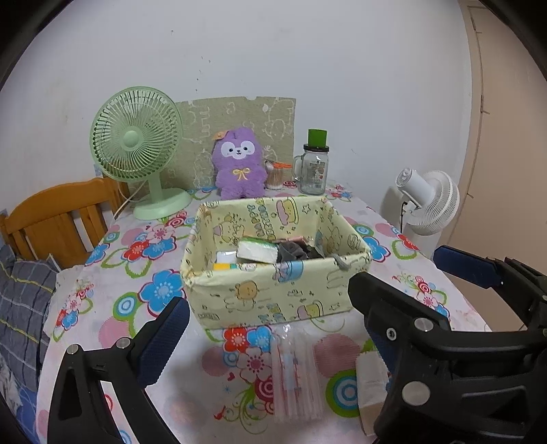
Prompt: Nearer to camera: pixel x=199, y=112, or pixel x=293, y=333?
Response: pixel x=293, y=333

Prompt: Tell me how far into the scene pixel x=233, y=107 sits, measured from the camera.
Response: 526 millimetres

Prompt: How far back from the lens is pixel x=197, y=243?
Response: 231 millimetres

Prompt: From pixel x=197, y=243, how far is pixel x=199, y=112?
Response: 485 millimetres

Prompt: Compute the depth of pixel x=207, y=224 in camera coordinates.
Response: 292 millimetres

